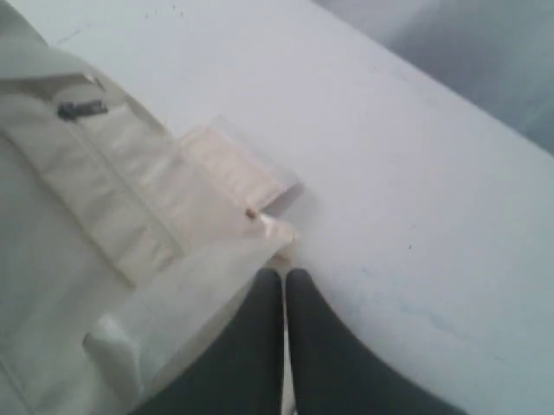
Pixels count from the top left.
Query: Distance to point [268, 18] exceeds distance to point [206, 362] by how much? No need to be exact.
Result: approximately 0.46 m
Query: Distance to point [296, 159] exceeds distance to point [516, 400] by how much? No need to be exact.
Result: approximately 0.09 m
Query: Distance to point [386, 12] exceeds distance to point [438, 145] by how much? No need to be exact.
Result: approximately 0.09 m
Query: Distance of point [188, 111] from the lens? No need to be exact.
Result: approximately 0.44 m
Query: What's the distance between point [296, 159] and point [206, 362]? No need to be exact.
Result: approximately 0.36 m
